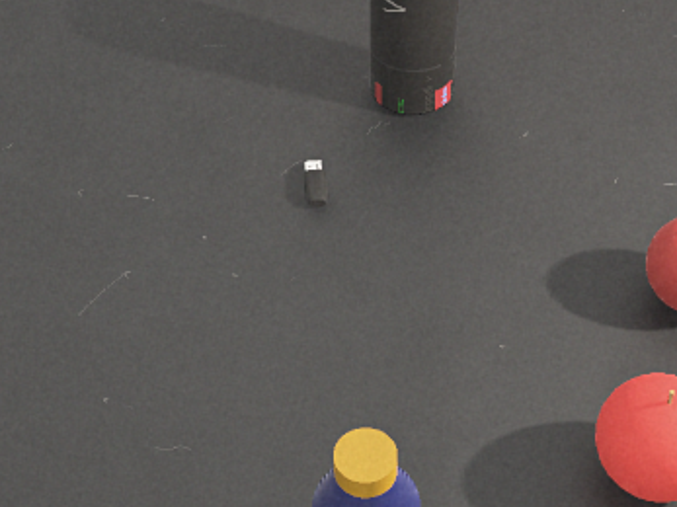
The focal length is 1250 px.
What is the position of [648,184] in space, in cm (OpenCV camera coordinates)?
(22.7, -5.1, 90.3)

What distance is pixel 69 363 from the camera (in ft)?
2.646

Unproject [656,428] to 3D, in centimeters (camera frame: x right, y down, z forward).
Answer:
(17.5, 9.6, 68.4)

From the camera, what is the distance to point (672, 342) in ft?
2.639

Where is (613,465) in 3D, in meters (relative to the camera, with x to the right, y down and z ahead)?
(0.155, 0.119, 0.701)

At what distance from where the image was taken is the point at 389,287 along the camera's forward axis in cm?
84.2

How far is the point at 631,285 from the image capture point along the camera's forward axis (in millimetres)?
838

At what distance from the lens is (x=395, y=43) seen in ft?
2.980

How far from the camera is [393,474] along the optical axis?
1.920ft

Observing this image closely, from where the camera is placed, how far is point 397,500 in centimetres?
59.8

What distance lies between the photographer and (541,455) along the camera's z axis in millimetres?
750

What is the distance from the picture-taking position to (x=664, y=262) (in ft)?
2.589
